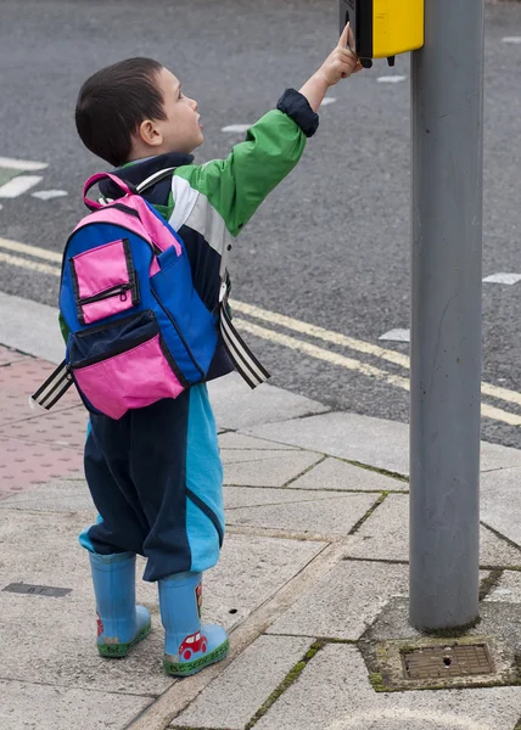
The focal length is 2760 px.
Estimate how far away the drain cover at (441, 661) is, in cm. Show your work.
Opposite edges: (402, 665), (491, 657)
Physical size ≈ 21.8 cm
Size in the image = √((491 − 402)² + (665 − 657)²) = 89 px
Depth = focal length × physical size ÷ size in the image = 2760 × 21.8 ÷ 89 = 676.0 cm
